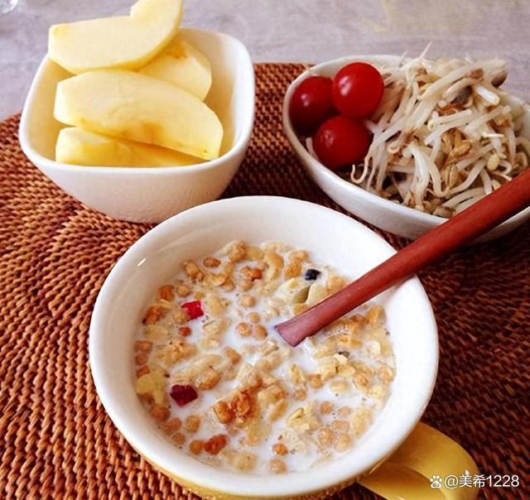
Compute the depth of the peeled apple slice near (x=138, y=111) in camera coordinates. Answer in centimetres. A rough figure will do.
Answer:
45cm
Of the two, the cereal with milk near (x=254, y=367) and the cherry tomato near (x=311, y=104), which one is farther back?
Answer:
The cherry tomato
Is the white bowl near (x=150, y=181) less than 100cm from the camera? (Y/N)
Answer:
Y
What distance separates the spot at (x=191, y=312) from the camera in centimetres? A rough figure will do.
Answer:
42cm
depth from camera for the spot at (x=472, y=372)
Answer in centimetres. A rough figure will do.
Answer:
44cm
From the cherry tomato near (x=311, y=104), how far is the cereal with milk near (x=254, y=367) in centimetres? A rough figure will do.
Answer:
16cm
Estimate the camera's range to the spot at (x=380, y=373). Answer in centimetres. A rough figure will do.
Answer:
40cm
